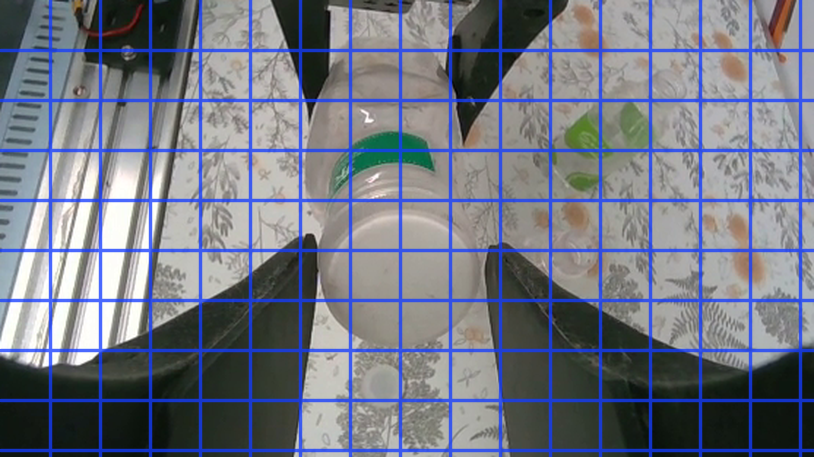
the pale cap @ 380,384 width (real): 0.033 metres
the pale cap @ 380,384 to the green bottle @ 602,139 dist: 0.271 metres
